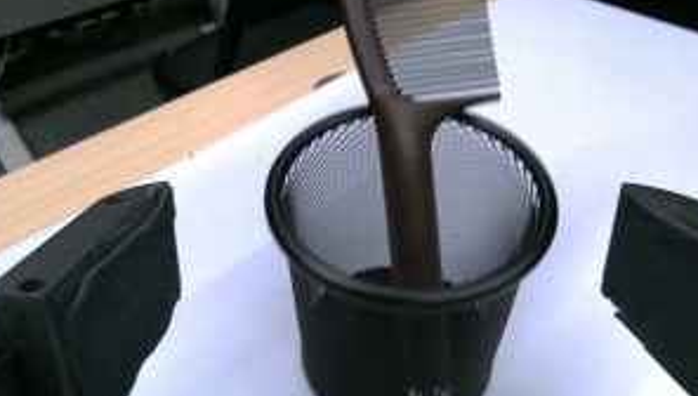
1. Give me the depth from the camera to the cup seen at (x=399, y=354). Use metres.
0.159 metres
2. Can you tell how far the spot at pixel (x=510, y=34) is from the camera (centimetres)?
44.0 centimetres
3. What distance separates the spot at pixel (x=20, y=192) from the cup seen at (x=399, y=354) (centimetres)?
29.8 centimetres
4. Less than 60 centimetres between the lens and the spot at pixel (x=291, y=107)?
yes
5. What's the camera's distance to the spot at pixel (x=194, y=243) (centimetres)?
27.4 centimetres
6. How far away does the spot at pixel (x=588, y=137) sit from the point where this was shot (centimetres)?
33.4 centimetres
